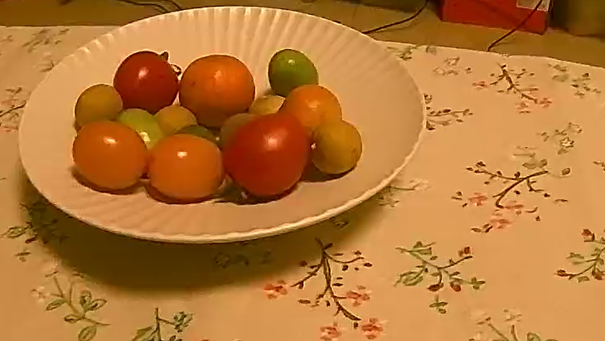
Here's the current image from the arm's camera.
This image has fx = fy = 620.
[request] Estimate the orange tomato at x=215, y=85's real width, not how big it looks in the image.
[reply] around 1.5 inches
[request] Say the depth of the orange tomato at x=215, y=85.
[reply] around 12.5 inches
[request] Give an estimate of the distance between the green fruit at x=289, y=70 and the white plate at x=381, y=96.
[reply] around 2.0 inches
